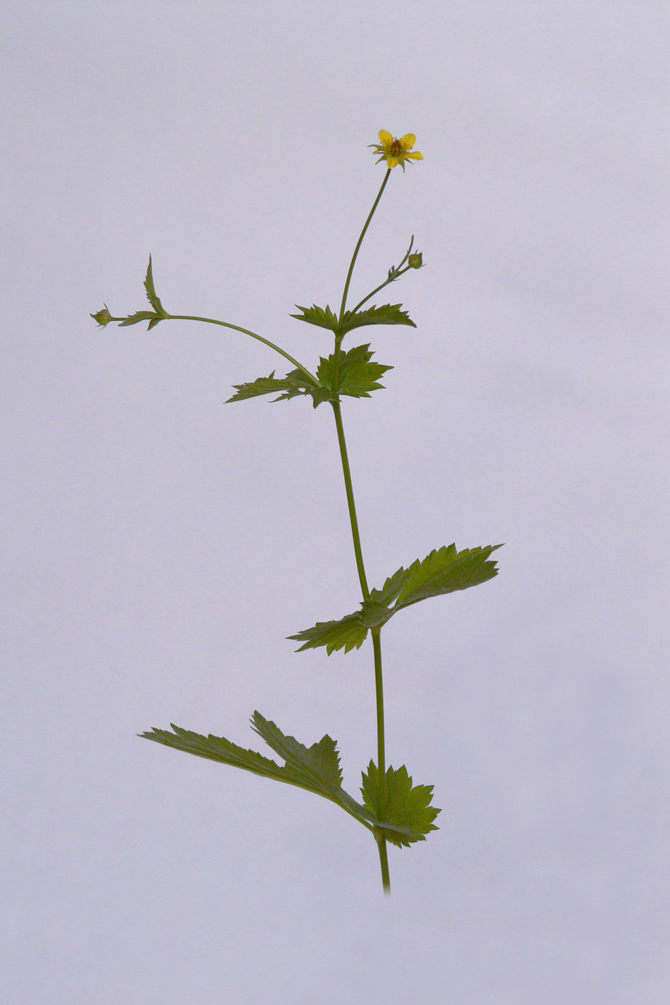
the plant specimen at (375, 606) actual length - 274 mm.
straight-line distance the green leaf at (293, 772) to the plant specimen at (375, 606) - 73 mm.
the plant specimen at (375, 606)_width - 139 mm.
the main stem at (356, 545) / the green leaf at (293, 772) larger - The main stem.
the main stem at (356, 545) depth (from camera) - 473 mm.
